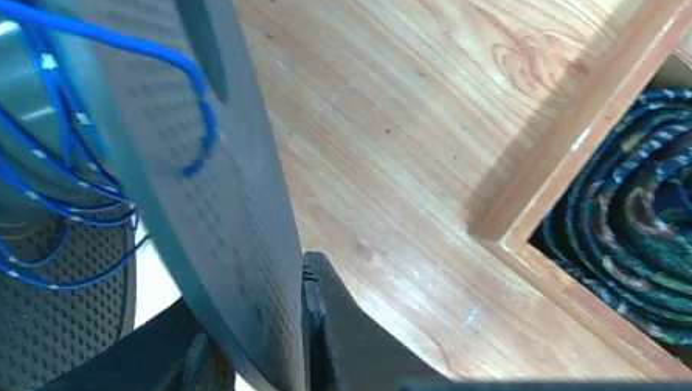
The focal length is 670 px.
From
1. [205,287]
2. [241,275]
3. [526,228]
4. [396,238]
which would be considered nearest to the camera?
[205,287]

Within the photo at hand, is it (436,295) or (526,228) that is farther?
(436,295)

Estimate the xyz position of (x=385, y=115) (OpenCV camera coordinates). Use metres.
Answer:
(0.016, -0.033, 0.272)

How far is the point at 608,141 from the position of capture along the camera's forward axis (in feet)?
0.780

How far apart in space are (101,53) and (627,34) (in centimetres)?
23.9

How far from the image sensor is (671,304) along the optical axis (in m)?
0.231

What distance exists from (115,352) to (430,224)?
0.647 ft

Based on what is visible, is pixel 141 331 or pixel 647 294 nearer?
pixel 141 331

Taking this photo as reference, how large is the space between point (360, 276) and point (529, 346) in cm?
7.4

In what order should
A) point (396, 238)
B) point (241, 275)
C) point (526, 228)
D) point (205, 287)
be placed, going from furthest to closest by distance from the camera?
point (396, 238) → point (526, 228) → point (241, 275) → point (205, 287)

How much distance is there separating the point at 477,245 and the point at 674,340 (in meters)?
0.077

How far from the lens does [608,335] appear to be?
0.238 metres

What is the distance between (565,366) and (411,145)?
10.9 centimetres

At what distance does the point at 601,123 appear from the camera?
228 millimetres

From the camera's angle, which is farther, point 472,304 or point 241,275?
point 472,304

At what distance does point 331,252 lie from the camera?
0.893 ft

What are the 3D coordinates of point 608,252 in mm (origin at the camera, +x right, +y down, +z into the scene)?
(87, 19, 227)

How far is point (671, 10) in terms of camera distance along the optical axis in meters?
0.236

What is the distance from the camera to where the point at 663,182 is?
0.732 feet

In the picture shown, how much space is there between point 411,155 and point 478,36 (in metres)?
0.056

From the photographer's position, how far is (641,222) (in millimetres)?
217

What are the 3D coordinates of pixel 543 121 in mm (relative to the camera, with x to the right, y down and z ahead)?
(80, -30, 276)

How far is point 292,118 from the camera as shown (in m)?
0.270
